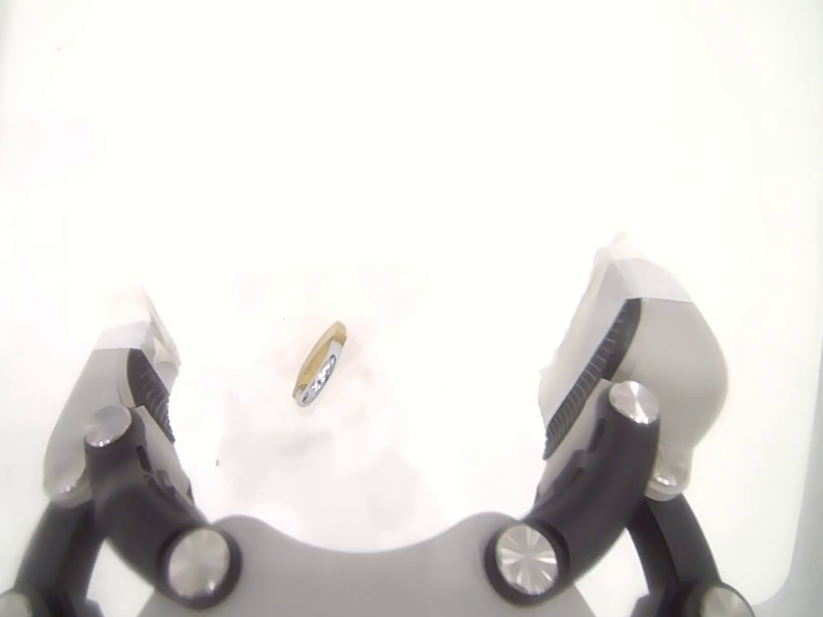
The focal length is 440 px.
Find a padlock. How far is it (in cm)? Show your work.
Location: (319, 372)
Opposite edges: (297, 403), (343, 324)
Apparent size = sqrt((343 - 297)^2 + (403 - 324)^2) = 91 px
Physical size ≈ 5.5 cm
Distance from the camera = focal length * physical size / apparent size = 440 * 5.5 / 91 = 26.6 cm
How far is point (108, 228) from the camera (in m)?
0.26
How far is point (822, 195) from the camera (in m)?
0.30
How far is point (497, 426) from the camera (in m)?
0.29
